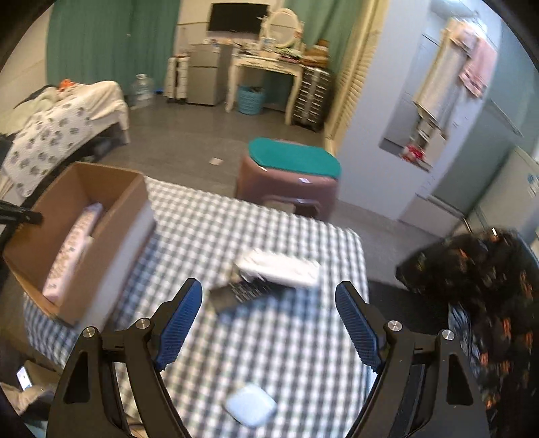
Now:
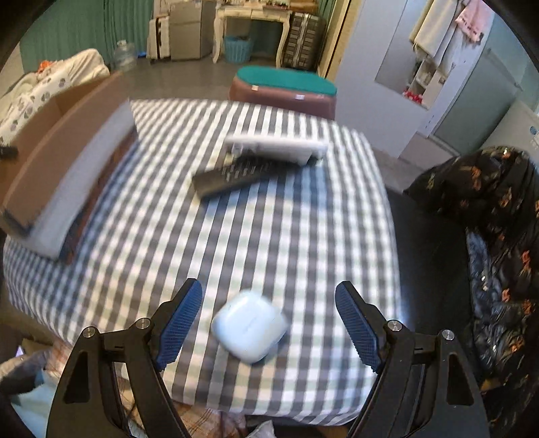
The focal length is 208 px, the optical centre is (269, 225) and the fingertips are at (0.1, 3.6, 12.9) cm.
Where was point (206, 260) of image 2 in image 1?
[219, 359]
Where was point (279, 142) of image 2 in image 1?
[280, 276]
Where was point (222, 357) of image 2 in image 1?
[228, 421]
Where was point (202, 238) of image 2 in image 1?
[215, 341]
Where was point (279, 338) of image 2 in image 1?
[269, 413]
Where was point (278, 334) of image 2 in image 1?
[270, 410]
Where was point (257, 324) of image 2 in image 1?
[255, 404]
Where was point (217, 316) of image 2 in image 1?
[227, 397]
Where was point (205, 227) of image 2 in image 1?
[218, 333]
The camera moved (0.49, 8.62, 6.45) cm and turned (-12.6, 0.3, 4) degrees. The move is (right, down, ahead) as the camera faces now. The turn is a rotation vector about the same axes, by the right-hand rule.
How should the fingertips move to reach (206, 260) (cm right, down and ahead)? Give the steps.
In image 1: (219, 359)
Lens distortion: too large to triangulate
Estimated depth ≈ 17.9 cm
Right of the camera ≈ -5.6 cm
Down from the camera ≈ 3.1 cm
From the fingertips = (right, down, depth) - fingertips = (-5.6, 3.1, 17.9) - (0.1, 3.6, 12.9) = (-5.7, -0.5, 5.0) cm
Would the fingertips close on that exact spot? no
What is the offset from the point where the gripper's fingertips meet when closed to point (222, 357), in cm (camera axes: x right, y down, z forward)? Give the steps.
In image 1: (228, 421)
Lens distortion: too large to triangulate
Estimated depth ≈ 13.9 cm
Right of the camera ≈ -3.7 cm
Down from the camera ≈ 10.5 cm
From the fingertips = (right, down, depth) - fingertips = (-3.7, 10.5, 13.9) - (0.1, 3.6, 12.9) = (-3.8, 6.9, 1.0) cm
Would the fingertips close on that exact spot? no
